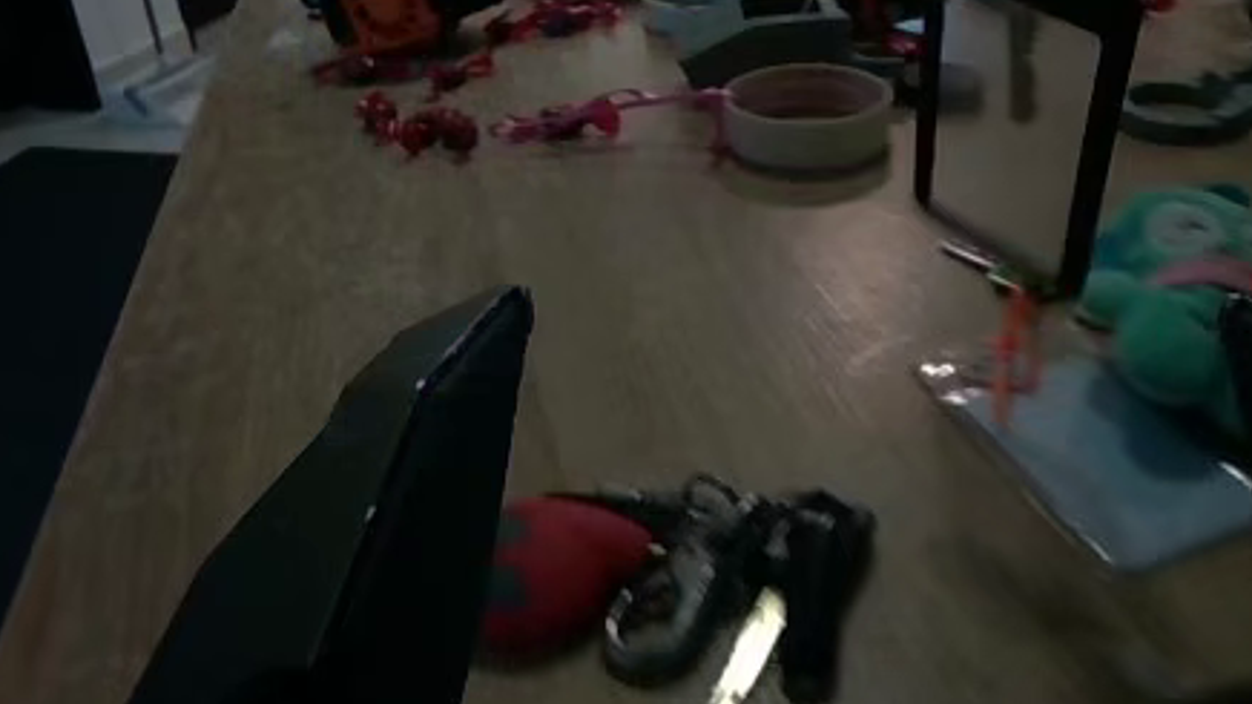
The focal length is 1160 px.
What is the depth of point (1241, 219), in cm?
39.3
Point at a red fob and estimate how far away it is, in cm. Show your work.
Position in the image: (549, 561)
Edges: (557, 650), (584, 497)
Span in the image = sqrt((584 - 557)^2 + (650 - 497)^2) = 155 px
Physical span ≈ 3.9 cm
Depth = focal length * physical span / span in the image = 1160 * 3.9 / 155 = 29.2 cm
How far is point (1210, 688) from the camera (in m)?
0.276
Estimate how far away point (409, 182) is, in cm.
52.3
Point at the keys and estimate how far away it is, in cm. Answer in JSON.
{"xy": [730, 556], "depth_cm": 30.1}
